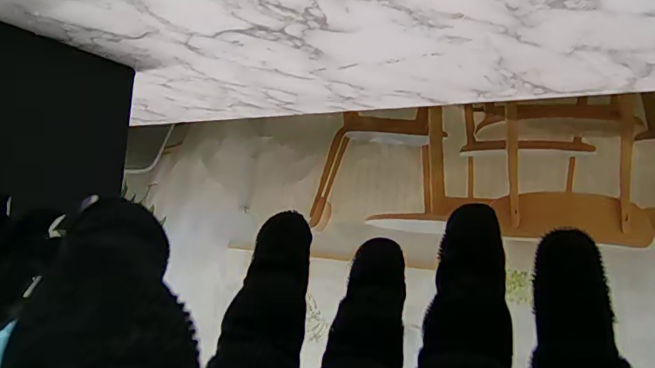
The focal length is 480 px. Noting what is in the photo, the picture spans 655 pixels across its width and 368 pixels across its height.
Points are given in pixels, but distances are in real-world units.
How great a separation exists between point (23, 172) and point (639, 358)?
61.0 cm

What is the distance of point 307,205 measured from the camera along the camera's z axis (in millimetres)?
691

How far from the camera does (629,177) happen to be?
536mm

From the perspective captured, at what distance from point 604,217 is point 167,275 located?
24.83 inches

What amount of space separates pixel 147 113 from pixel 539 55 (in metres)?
0.52

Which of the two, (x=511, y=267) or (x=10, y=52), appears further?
(x=511, y=267)

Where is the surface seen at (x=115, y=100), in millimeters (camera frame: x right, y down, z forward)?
(-190, -76, 431)

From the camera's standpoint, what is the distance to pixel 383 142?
0.66m

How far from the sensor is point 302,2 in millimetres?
263

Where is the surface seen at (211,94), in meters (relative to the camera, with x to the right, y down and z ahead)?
(-0.125, -0.097, 0.514)

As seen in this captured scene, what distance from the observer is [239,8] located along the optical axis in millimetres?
278

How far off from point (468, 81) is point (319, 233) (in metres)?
0.35

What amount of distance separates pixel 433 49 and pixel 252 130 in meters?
0.48

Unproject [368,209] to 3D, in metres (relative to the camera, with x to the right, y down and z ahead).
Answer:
(0.056, 0.034, 0.651)

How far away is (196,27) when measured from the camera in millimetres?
314

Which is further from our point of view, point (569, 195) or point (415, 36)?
point (569, 195)

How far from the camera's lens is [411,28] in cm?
28.7

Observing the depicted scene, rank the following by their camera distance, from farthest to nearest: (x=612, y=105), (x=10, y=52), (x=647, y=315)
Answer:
(x=612, y=105) > (x=647, y=315) > (x=10, y=52)

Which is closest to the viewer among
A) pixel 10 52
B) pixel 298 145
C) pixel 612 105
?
pixel 10 52

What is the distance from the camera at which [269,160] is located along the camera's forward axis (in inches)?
28.99

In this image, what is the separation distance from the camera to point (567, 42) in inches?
11.37

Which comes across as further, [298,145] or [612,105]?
[298,145]

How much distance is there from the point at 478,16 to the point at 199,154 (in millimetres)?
630
